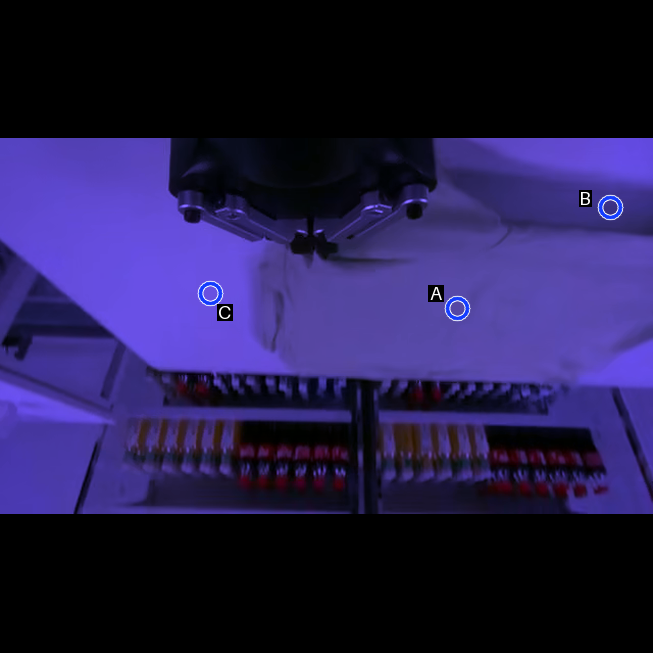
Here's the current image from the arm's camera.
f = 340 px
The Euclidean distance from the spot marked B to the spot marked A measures 18.0 centimetres.
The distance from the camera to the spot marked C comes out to 41.8 centimetres.
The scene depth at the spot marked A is 42.9 centimetres.
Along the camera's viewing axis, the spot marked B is 28.6 centimetres out.
